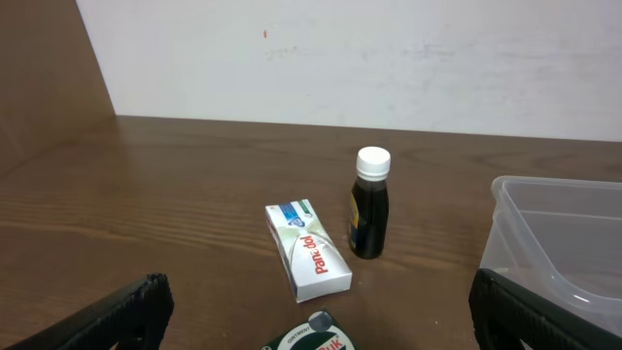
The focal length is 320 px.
is the white box thinner than 2 cm across no
will need to grip the white cap, how wide is it About 2.8 cm, judging by the image.
Give the depth of the white cap relative to the camera. 27.6 cm, roughly.
